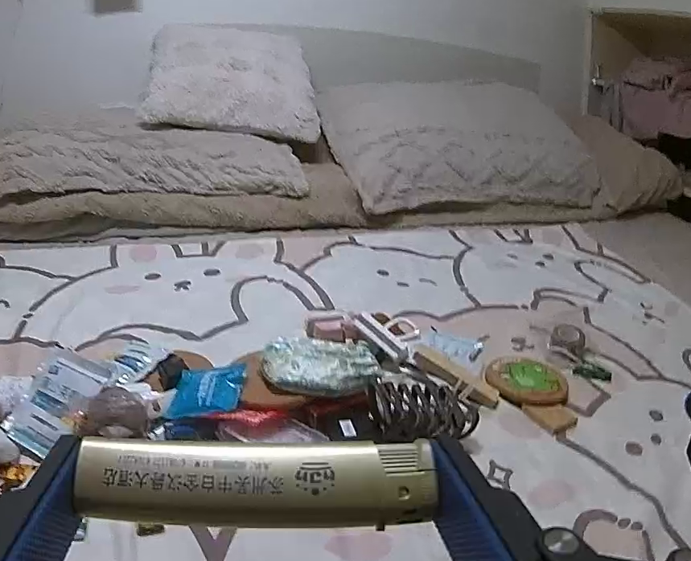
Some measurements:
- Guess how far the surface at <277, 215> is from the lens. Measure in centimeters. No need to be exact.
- Depth: 89 centimeters.
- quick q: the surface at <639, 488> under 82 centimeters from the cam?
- yes
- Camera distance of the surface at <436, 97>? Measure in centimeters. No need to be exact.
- I'd say 115 centimeters.
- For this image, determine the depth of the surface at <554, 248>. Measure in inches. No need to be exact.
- The depth is 36 inches.
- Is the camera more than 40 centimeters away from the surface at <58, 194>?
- yes
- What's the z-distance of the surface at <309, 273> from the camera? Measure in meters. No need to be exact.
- Maybe 0.72 meters.
